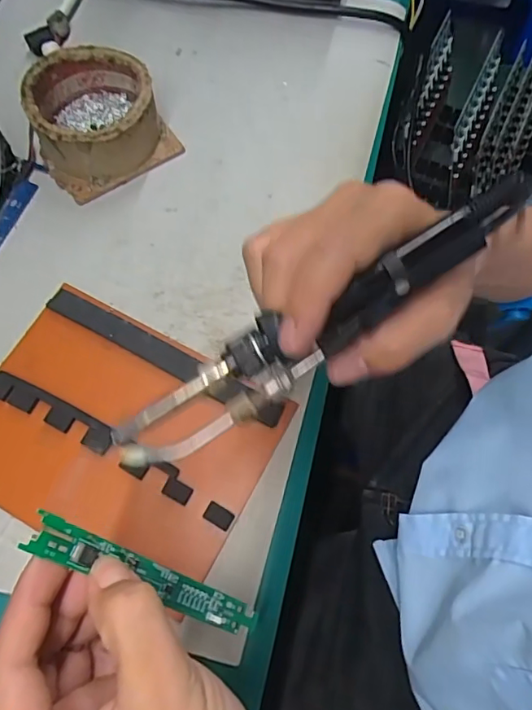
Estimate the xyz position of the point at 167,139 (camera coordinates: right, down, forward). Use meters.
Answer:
(-0.071, -0.156, 0.383)

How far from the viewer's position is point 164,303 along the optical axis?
0.341 meters

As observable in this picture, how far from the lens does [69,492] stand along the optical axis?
0.295 metres

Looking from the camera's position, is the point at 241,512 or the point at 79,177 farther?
the point at 79,177

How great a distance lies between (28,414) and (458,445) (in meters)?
0.303

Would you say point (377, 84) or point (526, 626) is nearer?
point (526, 626)

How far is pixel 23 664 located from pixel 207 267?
0.239 metres

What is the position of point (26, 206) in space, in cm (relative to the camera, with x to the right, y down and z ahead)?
(-16.6, -10.3, 36.5)

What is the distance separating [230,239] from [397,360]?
169mm

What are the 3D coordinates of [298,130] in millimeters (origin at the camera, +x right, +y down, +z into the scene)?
(24, -166, 391)

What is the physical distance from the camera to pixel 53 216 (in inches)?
14.29

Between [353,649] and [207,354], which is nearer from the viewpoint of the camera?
[207,354]

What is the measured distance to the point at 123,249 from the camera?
1.163 feet

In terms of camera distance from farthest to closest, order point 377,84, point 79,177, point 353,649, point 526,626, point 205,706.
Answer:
point 353,649, point 377,84, point 79,177, point 526,626, point 205,706

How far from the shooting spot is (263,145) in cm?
38.9

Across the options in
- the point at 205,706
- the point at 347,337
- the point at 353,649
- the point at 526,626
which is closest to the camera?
the point at 205,706

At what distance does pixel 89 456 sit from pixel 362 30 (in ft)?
1.236

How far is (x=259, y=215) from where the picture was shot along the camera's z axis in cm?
36.6

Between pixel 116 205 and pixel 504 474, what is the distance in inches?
12.69

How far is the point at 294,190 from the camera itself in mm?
373

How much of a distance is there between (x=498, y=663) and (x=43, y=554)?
0.259 meters

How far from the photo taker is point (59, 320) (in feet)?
1.094

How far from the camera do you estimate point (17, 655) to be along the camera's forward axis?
7.03 inches
